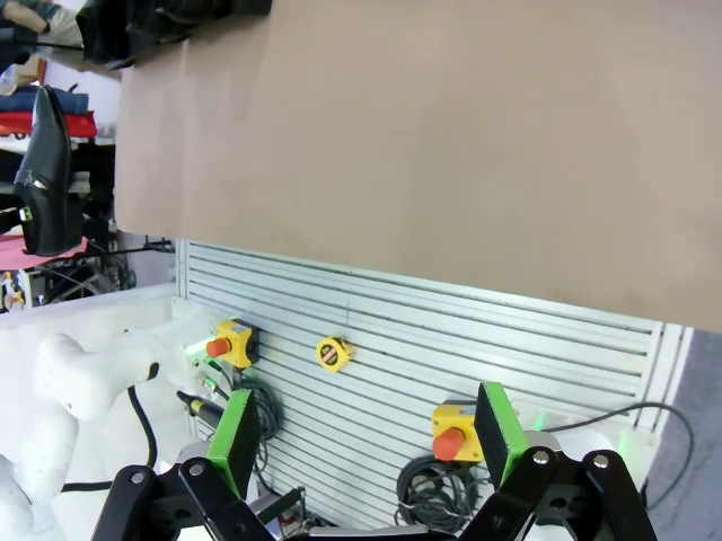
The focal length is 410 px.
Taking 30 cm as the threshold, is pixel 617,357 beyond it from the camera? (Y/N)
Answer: Y.
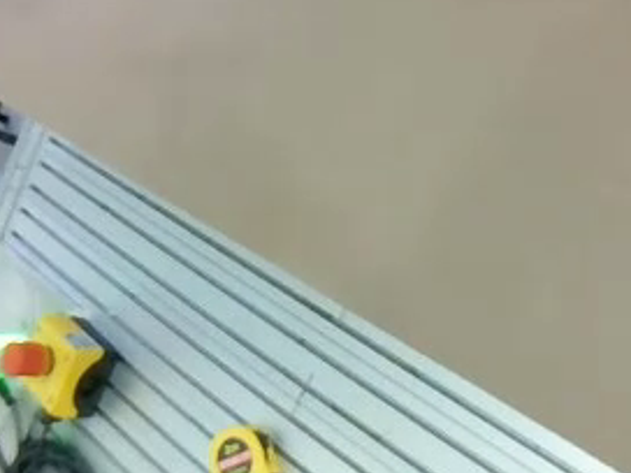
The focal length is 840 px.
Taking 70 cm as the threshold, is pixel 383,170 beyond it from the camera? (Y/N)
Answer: N.
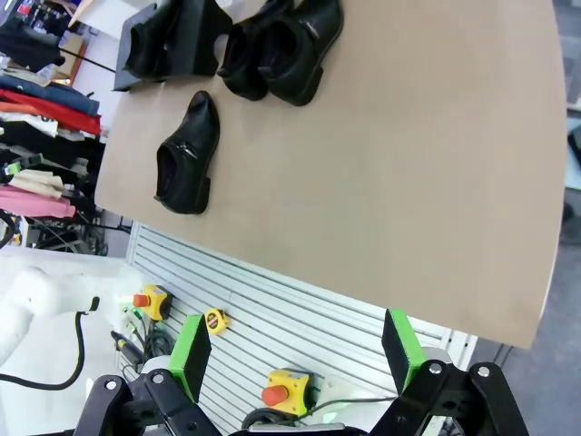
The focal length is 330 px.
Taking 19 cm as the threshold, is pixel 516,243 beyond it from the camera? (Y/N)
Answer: Y.
